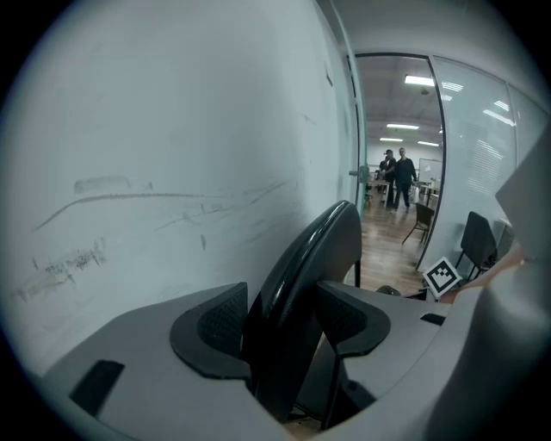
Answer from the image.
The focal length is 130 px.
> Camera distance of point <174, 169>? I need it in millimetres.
It's roughly 81 millimetres from the lens.
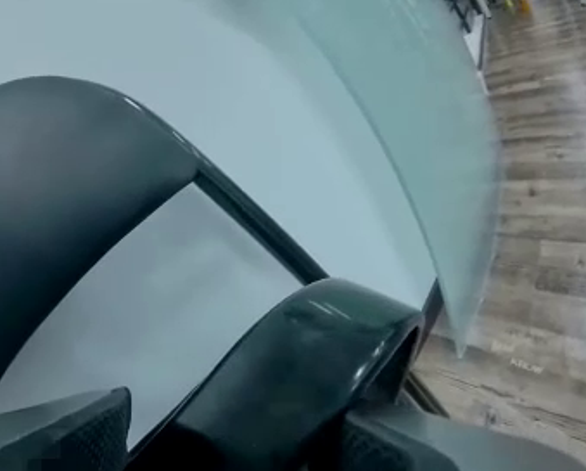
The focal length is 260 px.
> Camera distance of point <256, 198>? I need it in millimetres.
It's roughly 383 millimetres from the lens.
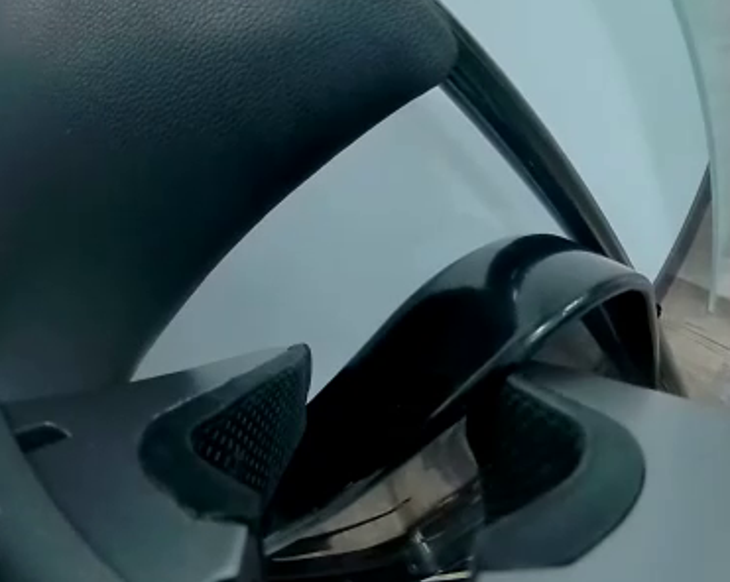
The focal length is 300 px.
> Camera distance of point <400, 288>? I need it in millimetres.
It's roughly 282 millimetres from the lens.
